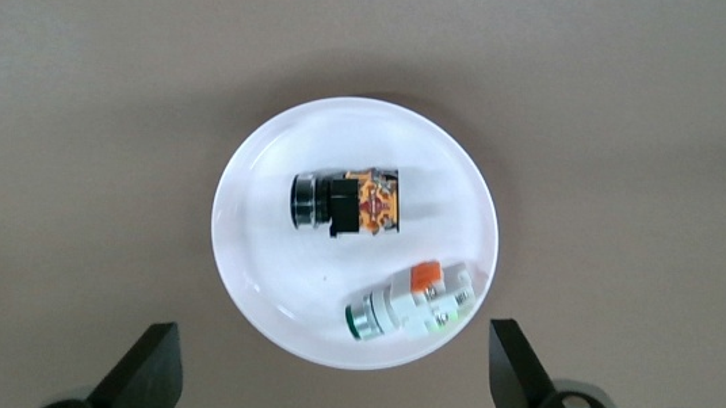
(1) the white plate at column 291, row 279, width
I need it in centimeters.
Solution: 18.5
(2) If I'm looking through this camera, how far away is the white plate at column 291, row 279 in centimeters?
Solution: 36.2
